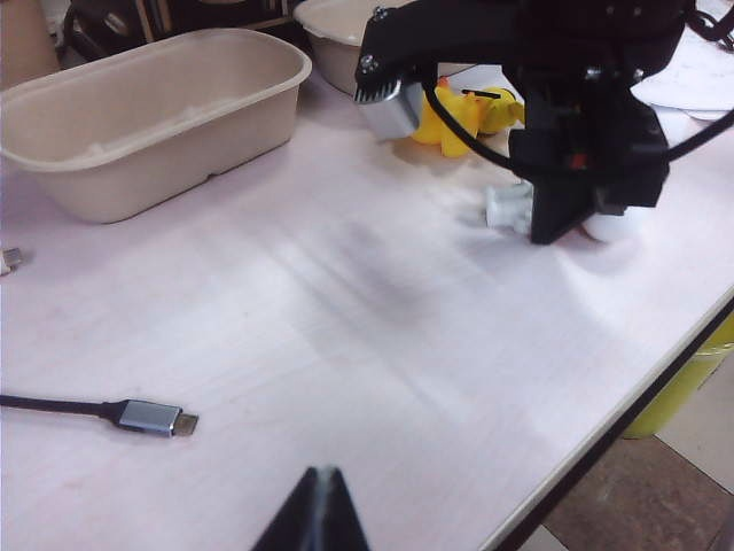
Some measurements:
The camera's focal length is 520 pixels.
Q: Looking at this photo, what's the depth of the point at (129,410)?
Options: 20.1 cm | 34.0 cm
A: 20.1 cm
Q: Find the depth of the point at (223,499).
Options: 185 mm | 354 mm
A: 185 mm
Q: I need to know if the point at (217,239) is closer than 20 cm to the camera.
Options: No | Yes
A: No
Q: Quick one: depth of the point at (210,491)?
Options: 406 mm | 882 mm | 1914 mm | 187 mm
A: 187 mm
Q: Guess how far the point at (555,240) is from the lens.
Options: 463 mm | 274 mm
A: 274 mm
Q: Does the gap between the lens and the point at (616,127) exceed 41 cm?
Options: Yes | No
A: No
